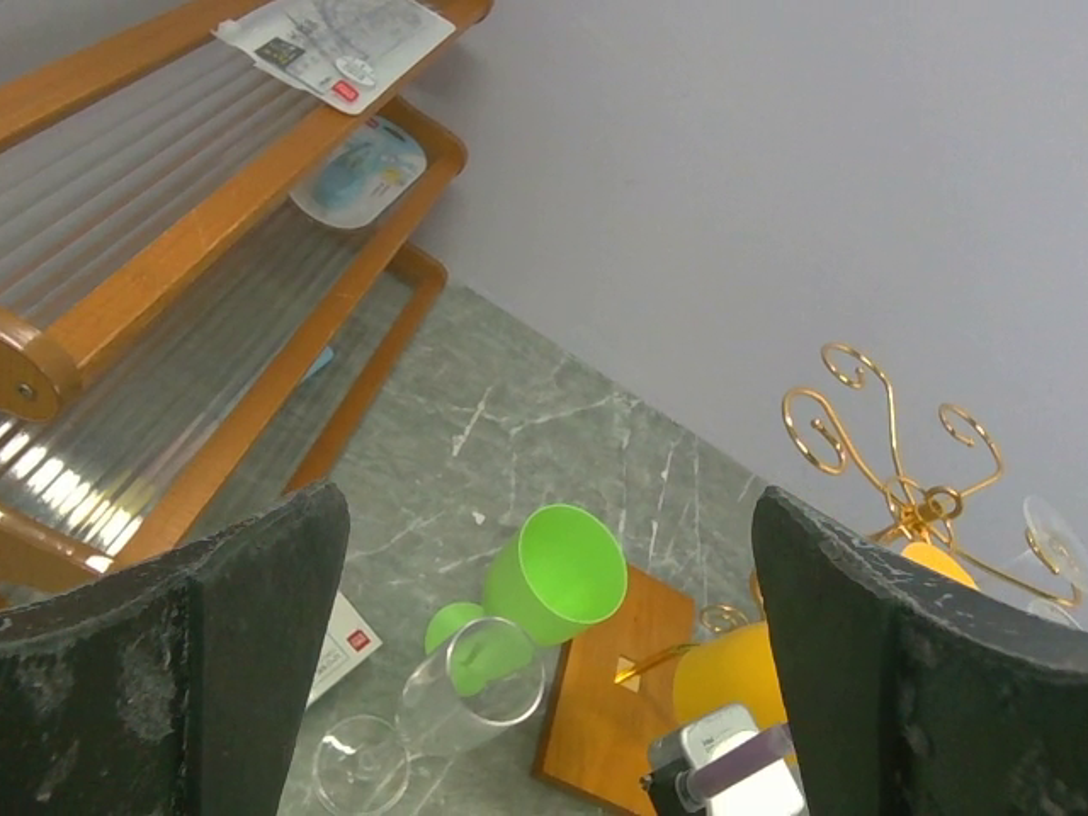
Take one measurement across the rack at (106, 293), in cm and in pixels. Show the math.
Actual size ~ 20.9 cm
Edges: (30, 75), (215, 493)
Size in the image = sqrt((215 - 30)**2 + (493 - 75)**2) = 457 px
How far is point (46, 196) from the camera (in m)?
0.29
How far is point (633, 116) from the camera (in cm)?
67.5
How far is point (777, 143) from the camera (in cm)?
65.9
